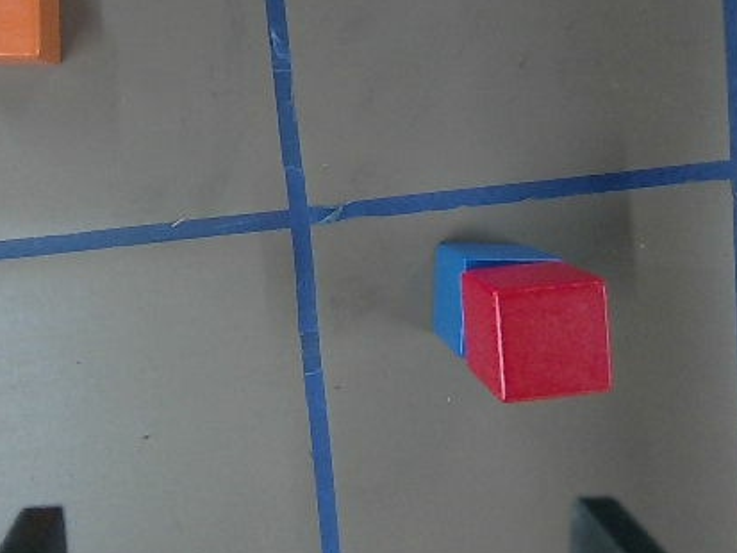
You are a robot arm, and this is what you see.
Q: lateral offset of the blue block at (455, 257) from the end effector's fingertips.
a. left by 8.7cm
b. right by 8.7cm
Answer: b
Left or right: which way must the jaws travel to line up with the red block at (536, 314)?
a. left
b. right
Answer: b
Teleop check — nudging the hand 38cm forward, would it still be short of the red block at (536, 314)?
a. No
b. Yes
Answer: a
